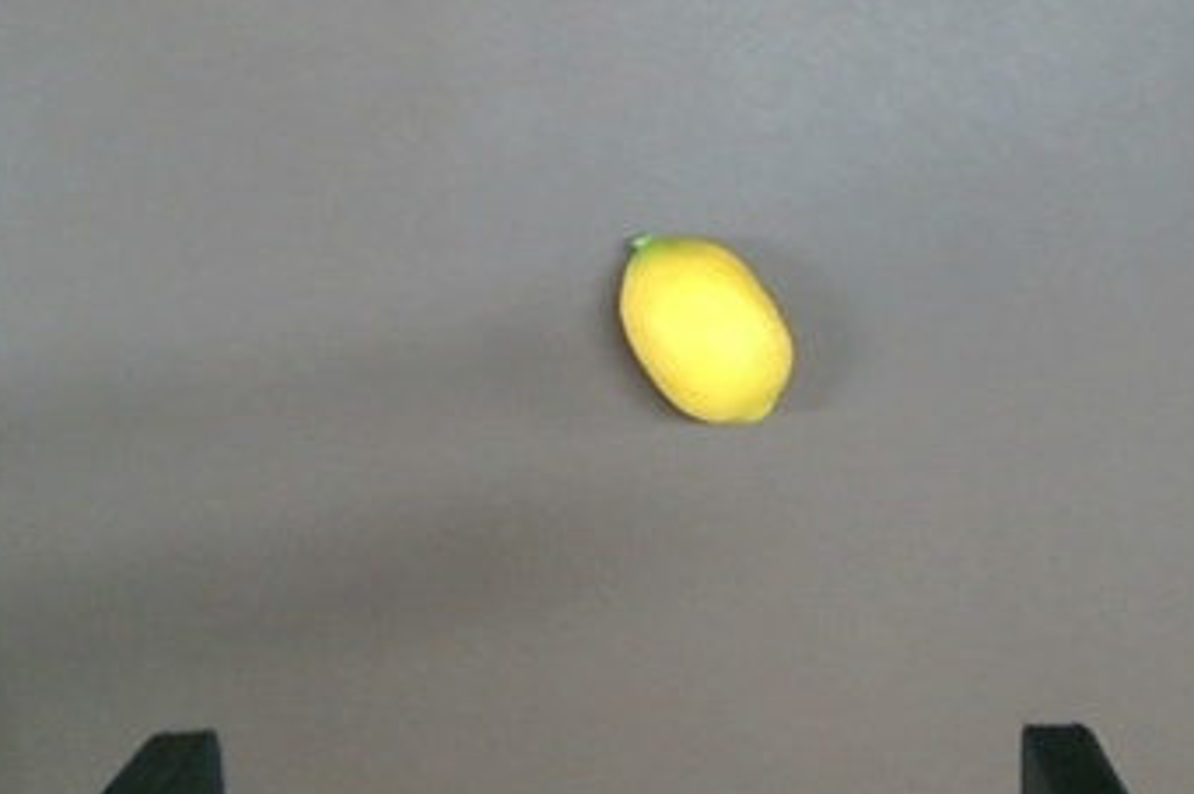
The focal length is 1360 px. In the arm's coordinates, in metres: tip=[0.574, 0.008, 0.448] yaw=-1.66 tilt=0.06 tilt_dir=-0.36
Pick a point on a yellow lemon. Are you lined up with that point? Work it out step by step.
Yellow lemon: pixel (702, 327)
Going straight down, the gripper lands at: (665, 344)
Error right in the image ≈ 0.014 m
Error up in the image ≈ 0.007 m
Image right, in the arm's axes = (cos(yaw), sin(yaw)) = (cos(-1.66), sin(-1.66)) = (-0.089, -0.996)
Image up, in the arm's axes = (-sin(yaw), cos(yaw)) = (0.996, -0.089)
Move = error right × image right + error up × image up = 0.014 × (-0.089, -0.996) + 0.007 × (0.996, -0.089) = (0.006, -0.015) m
Goal = tip + move = (0.574, 0.008) + (0.006, -0.015) = (0.580, -0.007) m
Length of the move = √(0.006² + (-0.015)²) = 0.016 m
Lined up (within 0.02 m)? 0.016 < 0.02, so yes
